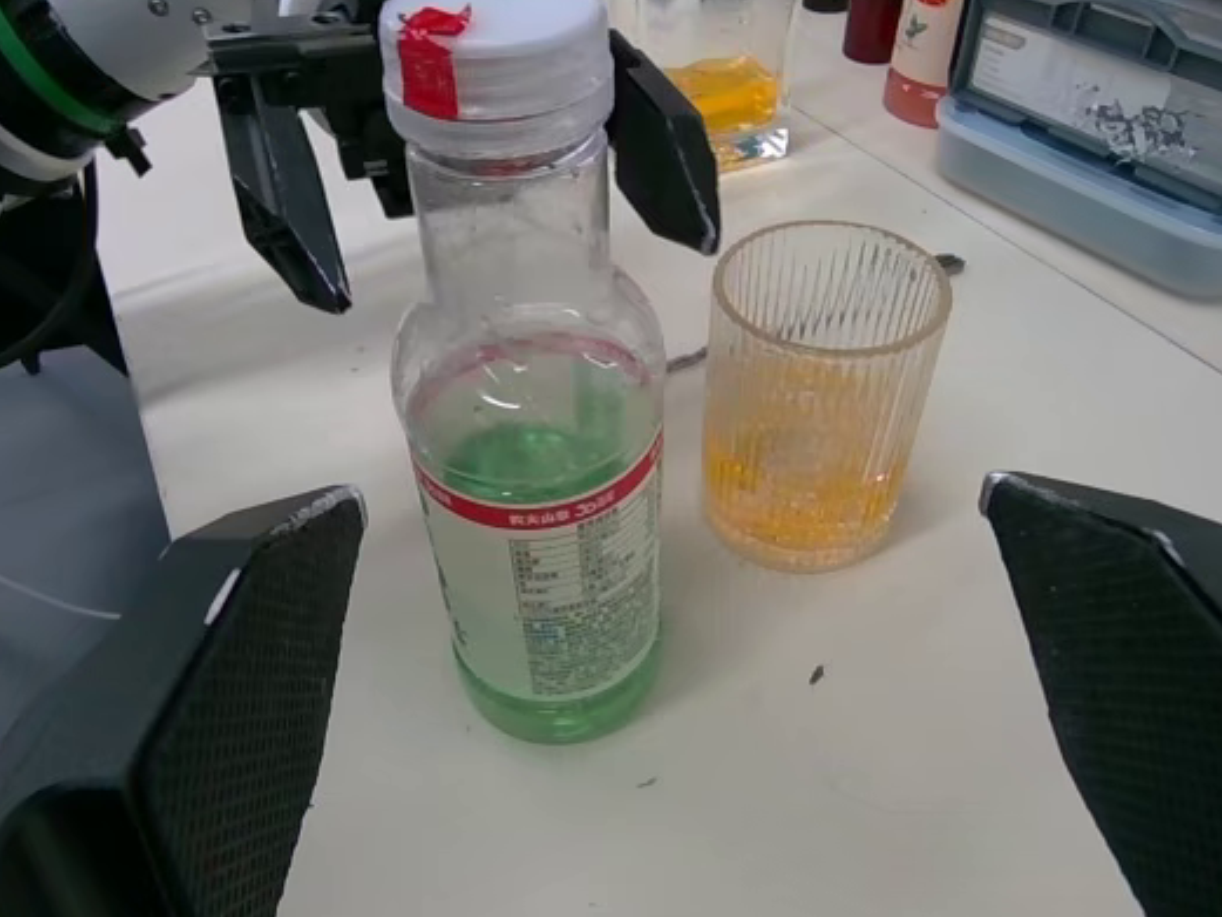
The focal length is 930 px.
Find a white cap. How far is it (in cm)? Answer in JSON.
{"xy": [519, 83], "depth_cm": 14.6}
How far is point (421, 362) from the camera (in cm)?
19.1
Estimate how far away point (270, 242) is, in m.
0.183
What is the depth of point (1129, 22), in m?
0.396
